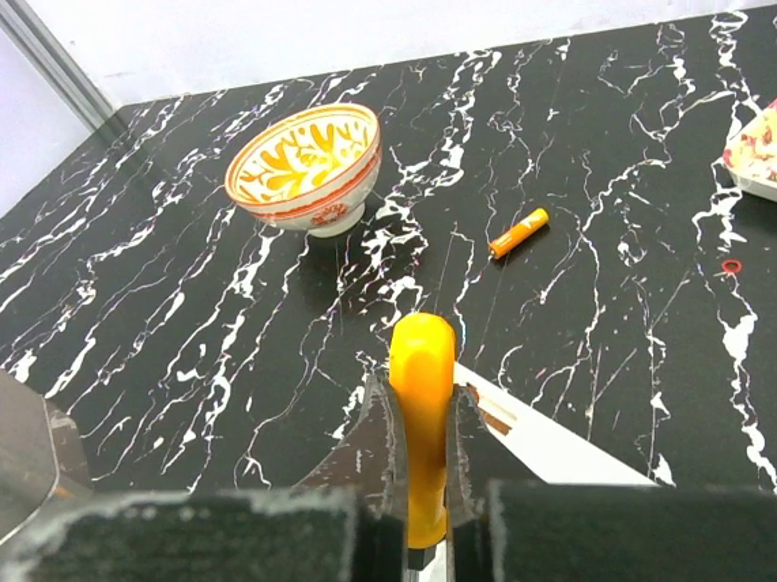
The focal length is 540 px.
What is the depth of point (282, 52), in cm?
59.1
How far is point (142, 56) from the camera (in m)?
0.644
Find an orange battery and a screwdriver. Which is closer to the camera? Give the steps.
Orange battery: at (536, 218), depth ≈ 33.2 cm
Screwdriver: at (425, 340), depth ≈ 12.1 cm
Comparison: 12.1 < 33.2
Closer: screwdriver
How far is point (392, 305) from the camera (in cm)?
33.2
